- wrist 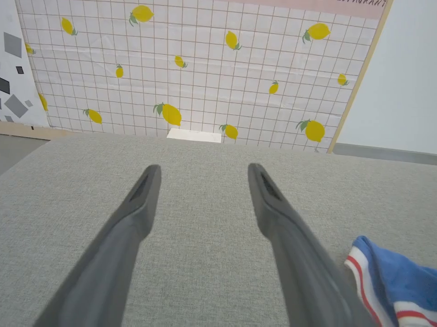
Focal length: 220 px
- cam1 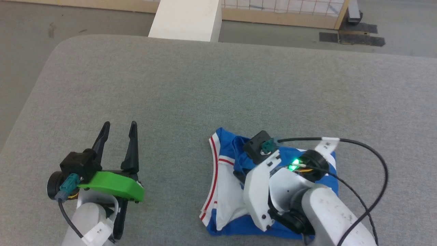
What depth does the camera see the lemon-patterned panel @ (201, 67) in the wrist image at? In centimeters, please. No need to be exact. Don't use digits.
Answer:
Eighty-one centimetres
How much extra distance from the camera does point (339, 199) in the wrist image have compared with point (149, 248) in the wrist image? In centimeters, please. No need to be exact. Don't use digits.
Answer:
Ten centimetres
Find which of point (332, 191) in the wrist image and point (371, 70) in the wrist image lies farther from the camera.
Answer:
Point (371, 70) in the wrist image
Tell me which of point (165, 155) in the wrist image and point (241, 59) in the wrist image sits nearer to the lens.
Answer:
Point (165, 155) in the wrist image
